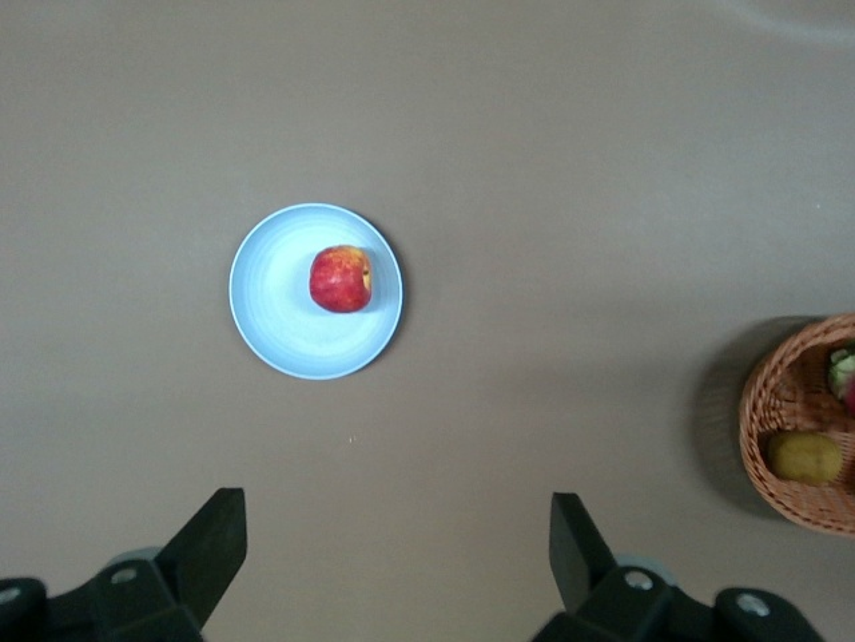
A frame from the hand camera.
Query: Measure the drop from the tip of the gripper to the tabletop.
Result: 45.2 cm
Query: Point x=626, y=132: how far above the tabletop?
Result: 0.0 cm
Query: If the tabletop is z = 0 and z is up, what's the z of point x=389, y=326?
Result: 1.9 cm
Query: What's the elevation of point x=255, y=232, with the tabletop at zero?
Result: 1.9 cm
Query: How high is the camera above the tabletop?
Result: 60.9 cm
